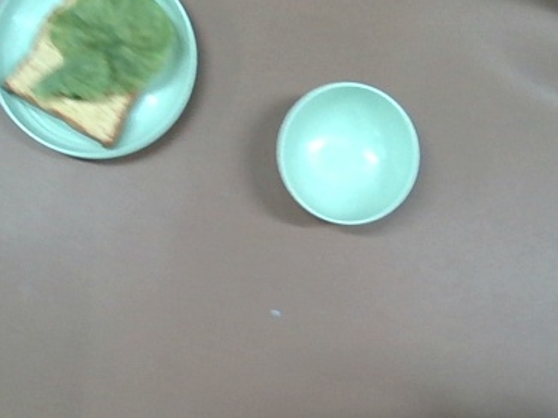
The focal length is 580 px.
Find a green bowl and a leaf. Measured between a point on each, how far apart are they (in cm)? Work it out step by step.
Green bowl: pixel (348, 153), depth ≈ 59.6 cm
Leaf: pixel (110, 44), depth ≈ 55.3 cm
Offset across the image ≈ 25.2 cm
Depth offset = 59.6 - 55.3 = 4.3 cm
Straight-line distance = √(offset across the image² + depth offset²) = √(25.2² + 4.3²) = 25.6 cm
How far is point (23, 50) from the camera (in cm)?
56.4
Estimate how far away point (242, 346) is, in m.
0.61
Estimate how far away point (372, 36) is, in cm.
60.5
